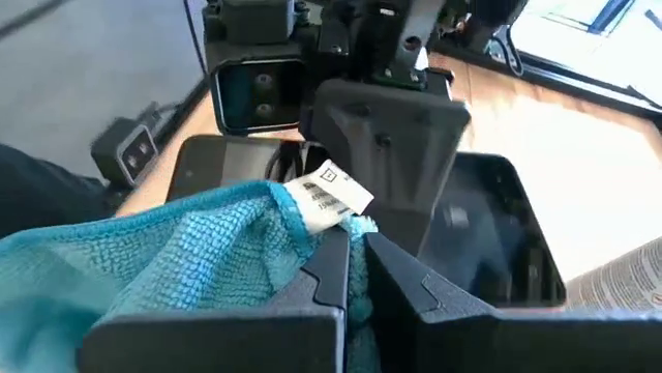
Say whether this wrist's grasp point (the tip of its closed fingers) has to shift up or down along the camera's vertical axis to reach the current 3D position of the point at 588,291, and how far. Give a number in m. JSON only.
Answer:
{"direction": "down", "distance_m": 0.067}

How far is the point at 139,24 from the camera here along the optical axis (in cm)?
175.8

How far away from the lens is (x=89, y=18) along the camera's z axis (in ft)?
5.638

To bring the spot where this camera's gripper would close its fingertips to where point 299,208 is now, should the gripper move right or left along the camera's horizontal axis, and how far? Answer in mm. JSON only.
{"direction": "left", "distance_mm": 20}

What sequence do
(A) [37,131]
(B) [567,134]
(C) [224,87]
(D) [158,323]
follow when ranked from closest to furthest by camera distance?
1. (D) [158,323]
2. (C) [224,87]
3. (B) [567,134]
4. (A) [37,131]

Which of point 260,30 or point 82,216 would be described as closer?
point 260,30

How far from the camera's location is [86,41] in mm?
1600

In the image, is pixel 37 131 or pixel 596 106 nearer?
pixel 596 106

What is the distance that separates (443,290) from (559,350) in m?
0.031

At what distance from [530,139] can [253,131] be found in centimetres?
46.8

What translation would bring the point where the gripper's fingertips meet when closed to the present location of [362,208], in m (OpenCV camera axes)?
(0.000, -0.012, 0.000)

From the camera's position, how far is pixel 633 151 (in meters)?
0.526

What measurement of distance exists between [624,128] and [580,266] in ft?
1.142

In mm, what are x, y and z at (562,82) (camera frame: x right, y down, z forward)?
(413, -189, 593)

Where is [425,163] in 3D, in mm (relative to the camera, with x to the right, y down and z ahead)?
(34, -9, 121)

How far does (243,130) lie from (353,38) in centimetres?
6.9

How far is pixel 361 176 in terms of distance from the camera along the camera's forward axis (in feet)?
0.387

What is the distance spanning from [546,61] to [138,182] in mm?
700

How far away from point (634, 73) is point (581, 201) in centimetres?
44.4

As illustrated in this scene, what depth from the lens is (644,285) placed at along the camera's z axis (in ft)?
0.774

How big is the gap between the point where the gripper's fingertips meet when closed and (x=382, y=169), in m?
0.029

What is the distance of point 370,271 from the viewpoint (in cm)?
8.6

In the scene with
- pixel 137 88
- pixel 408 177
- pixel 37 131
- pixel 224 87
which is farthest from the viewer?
pixel 137 88

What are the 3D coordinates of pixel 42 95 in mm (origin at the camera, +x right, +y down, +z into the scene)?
(-1180, -378, 1357)

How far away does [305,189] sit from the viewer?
108 mm

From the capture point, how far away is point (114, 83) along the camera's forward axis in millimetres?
1478

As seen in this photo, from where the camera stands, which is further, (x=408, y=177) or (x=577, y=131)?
(x=577, y=131)
